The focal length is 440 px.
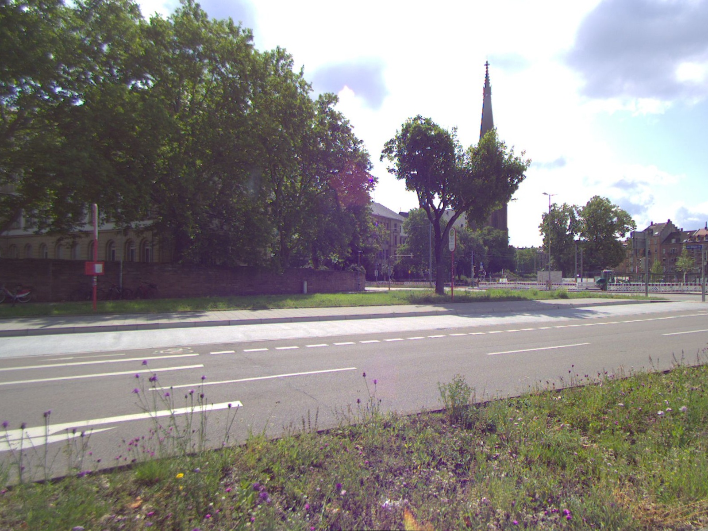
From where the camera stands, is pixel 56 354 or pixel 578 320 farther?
pixel 578 320

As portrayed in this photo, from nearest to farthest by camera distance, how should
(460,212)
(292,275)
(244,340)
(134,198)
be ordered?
(244,340) → (134,198) → (460,212) → (292,275)

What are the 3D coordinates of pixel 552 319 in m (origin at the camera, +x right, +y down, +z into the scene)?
(6.92, 1.80, 14.73)

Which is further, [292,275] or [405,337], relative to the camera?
[292,275]

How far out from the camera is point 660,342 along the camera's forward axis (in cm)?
869

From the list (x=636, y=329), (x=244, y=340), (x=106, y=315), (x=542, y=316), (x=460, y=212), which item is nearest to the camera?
(x=244, y=340)

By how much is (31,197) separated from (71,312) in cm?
1482

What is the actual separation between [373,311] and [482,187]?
12587 mm

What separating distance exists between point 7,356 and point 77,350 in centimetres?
112

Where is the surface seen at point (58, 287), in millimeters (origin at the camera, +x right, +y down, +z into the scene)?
(-16361, 1207, 25336)

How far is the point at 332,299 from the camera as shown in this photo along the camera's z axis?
62.4ft

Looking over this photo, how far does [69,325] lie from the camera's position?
12.4 m

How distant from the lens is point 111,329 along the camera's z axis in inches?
488

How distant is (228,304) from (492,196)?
53.1 feet

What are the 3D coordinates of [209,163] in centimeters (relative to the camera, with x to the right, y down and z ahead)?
(-846, -578, 2627)

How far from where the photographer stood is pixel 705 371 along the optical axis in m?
5.33

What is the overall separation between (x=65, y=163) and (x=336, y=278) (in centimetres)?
3089

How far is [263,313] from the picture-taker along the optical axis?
15.2m

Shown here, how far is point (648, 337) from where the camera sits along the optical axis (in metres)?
9.75

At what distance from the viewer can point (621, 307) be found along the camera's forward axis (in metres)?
18.8

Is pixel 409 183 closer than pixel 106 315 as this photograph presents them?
No

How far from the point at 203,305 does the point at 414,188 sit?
15.3 meters

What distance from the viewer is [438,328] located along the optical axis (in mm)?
12668
